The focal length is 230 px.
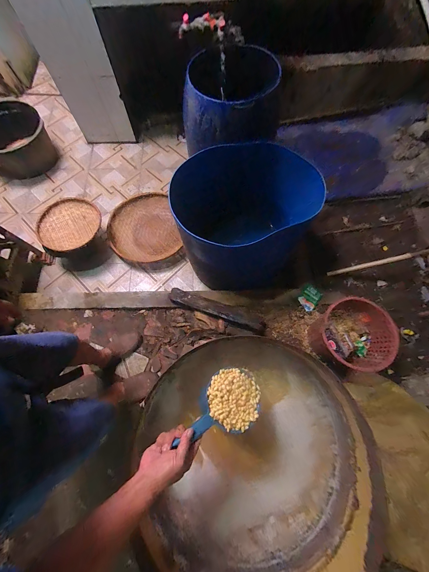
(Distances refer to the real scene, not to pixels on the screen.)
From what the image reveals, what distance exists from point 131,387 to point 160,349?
21.7cm

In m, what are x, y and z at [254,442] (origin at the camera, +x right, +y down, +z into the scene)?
(0.120, 0.487, 0.769)

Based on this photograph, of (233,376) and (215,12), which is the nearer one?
(233,376)

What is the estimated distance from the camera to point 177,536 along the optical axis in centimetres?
65.8

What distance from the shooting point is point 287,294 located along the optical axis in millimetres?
1308

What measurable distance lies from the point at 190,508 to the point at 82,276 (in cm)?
132.5

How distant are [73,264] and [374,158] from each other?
2.026m

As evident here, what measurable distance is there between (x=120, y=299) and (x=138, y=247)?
18.30 inches

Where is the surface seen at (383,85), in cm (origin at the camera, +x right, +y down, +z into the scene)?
(94.8, -113.7, 131.3)

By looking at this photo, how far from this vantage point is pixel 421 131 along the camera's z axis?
57.11 inches

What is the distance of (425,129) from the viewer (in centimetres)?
144.2

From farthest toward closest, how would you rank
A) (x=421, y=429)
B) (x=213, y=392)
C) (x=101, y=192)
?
(x=101, y=192) → (x=421, y=429) → (x=213, y=392)

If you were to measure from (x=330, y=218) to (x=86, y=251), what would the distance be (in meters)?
1.594

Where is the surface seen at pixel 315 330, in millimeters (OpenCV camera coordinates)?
(513, 221, 1242)

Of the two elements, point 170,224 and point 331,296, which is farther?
point 170,224

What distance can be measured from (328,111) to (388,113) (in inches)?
14.35

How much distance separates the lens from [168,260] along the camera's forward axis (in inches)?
58.62

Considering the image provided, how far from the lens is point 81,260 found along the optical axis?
59.81 inches

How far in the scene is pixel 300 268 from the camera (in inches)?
52.34

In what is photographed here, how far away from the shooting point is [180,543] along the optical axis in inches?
25.83

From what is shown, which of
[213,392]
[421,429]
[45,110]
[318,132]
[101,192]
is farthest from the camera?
[45,110]

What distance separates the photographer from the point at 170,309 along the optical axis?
127.8 centimetres

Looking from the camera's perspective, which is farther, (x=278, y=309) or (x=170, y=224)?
(x=170, y=224)
